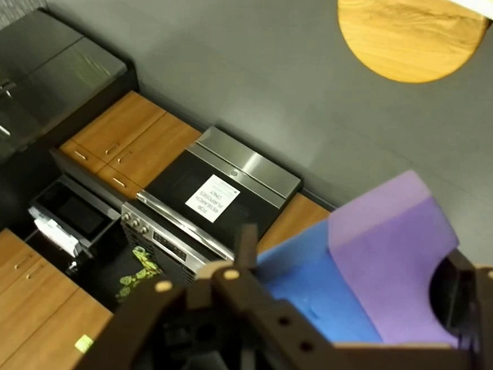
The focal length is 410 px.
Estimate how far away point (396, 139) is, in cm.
190.3
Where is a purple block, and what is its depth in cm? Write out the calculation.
Location: (393, 238)
Opposite edges: (358, 299), (457, 242)
Apparent size = sqrt((457 - 358)^2 + (299 - 242)^2) = 114 px
Actual size ≈ 3.7 cm
Depth = focal length * actual size / apparent size = 410 * 3.7 / 114 = 13.3 cm
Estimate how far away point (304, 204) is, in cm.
255.9
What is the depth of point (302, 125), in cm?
222.3
